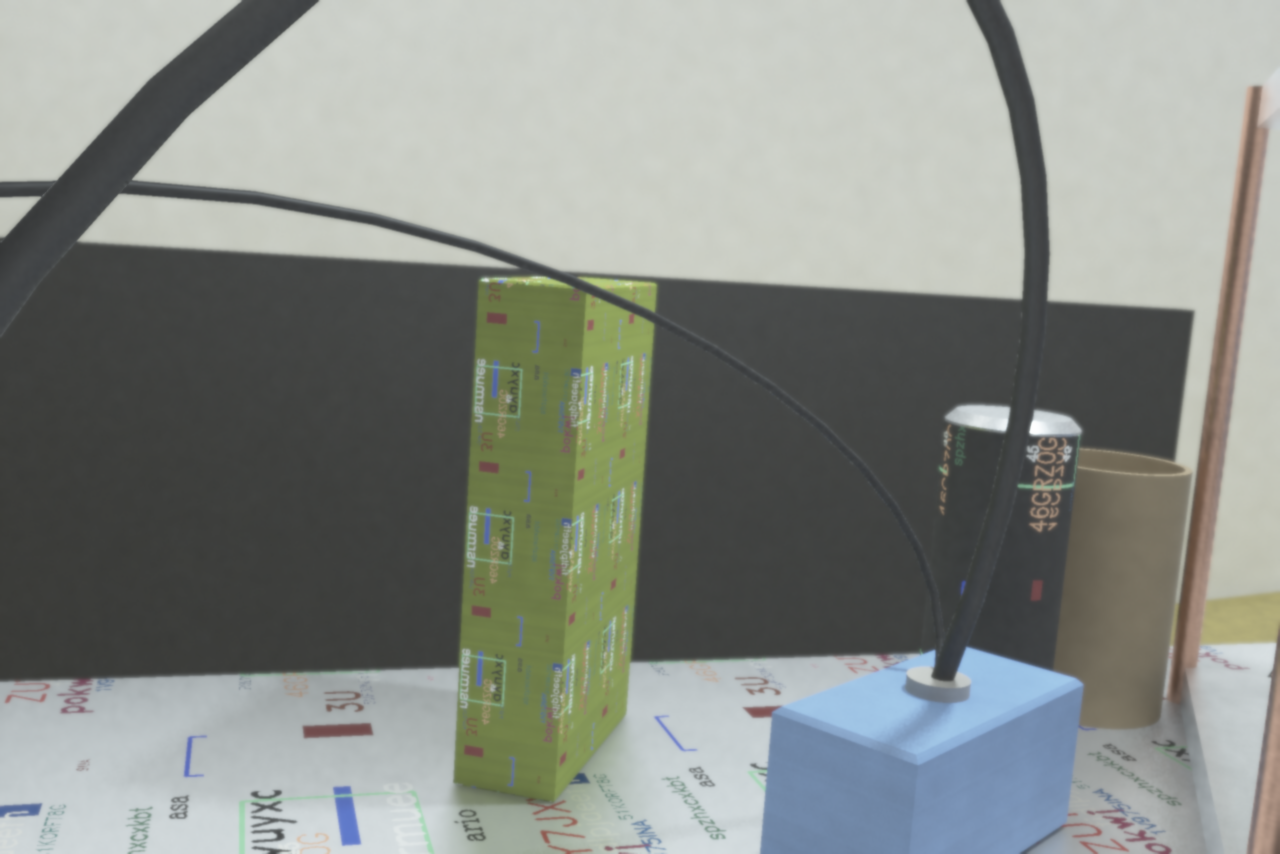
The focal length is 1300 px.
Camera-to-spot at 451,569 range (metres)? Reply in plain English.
The spot at 451,569 sits 0.935 metres from the camera.
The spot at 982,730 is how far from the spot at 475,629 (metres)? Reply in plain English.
The real-world distance between the spot at 475,629 and the spot at 982,730 is approximately 0.169 metres.
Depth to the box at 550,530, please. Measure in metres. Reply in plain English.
The distance between the lens and the box at 550,530 is 0.434 metres.
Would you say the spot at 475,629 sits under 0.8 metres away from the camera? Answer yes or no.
Yes
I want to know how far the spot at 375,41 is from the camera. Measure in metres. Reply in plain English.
The distance from the camera to the spot at 375,41 comes out to 2.660 metres.
